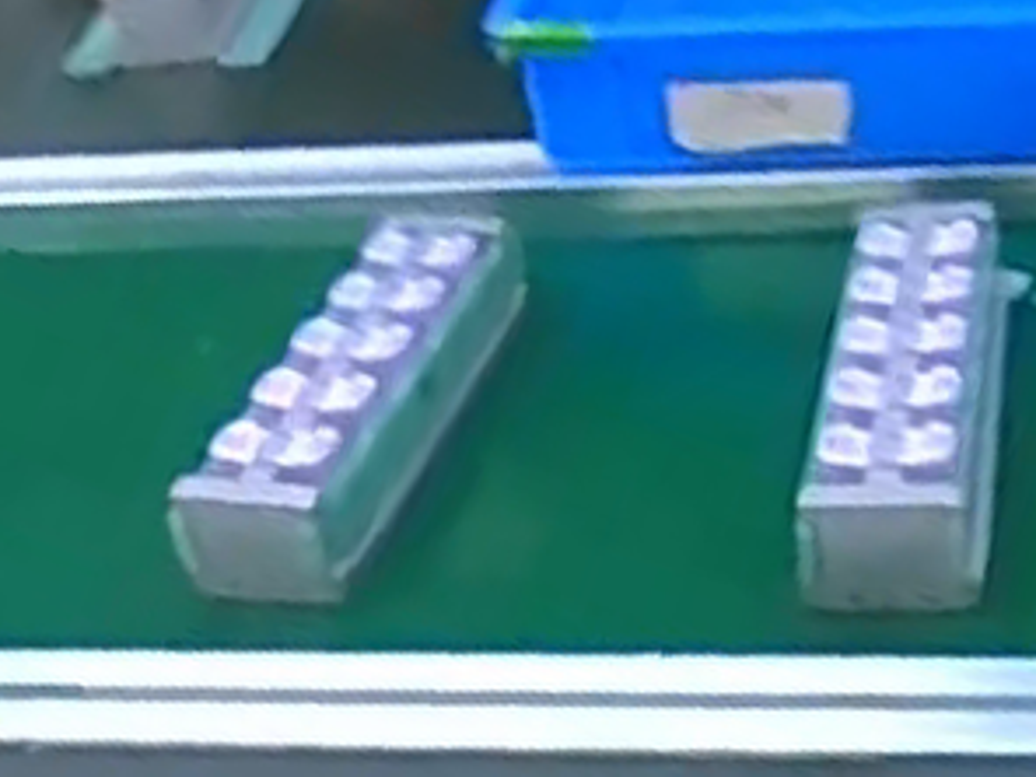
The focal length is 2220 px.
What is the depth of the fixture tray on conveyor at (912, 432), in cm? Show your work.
Opposite edges: (938, 201), (881, 611)
True span ≈ 14.8 cm
Apparent span = √((938 - 881)² + (611 - 201)²) = 414 px
Distance = focal length · true span / apparent span = 2220 · 14.8 / 414 = 79.4 cm
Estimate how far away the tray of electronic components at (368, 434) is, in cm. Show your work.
Opposite edges: (465, 216), (220, 598)
True span ≈ 16.9 cm
Apparent span = √((465 - 220)² + (598 - 216)²) = 454 px
Distance = focal length · true span / apparent span = 2220 · 16.9 / 454 = 82.6 cm
